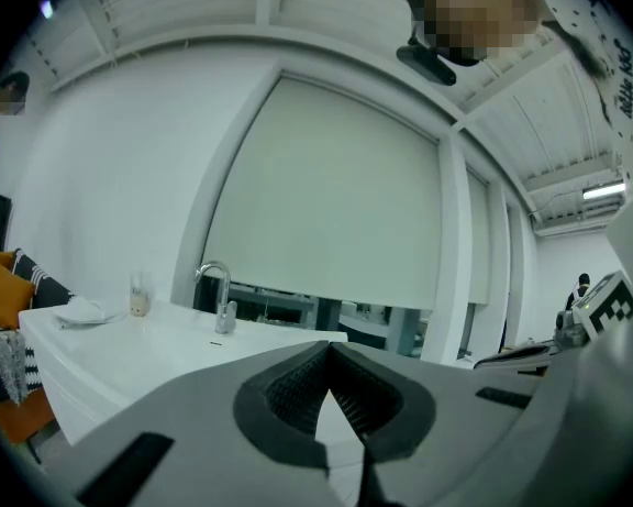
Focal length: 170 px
Of the two, the tap near column 225, row 318 and the point at column 403, row 320, the farther is the point at column 403, row 320.
In this photo, of the point at column 422, row 266 and the point at column 271, row 278, the one closer to the camera is the point at column 271, row 278.
Measured point to point, the point at column 395, row 255 and the tap near column 225, row 318 are 0.974 meters apart.
The distance between the camera and the point at column 397, row 215 comes out to 1.030 meters.
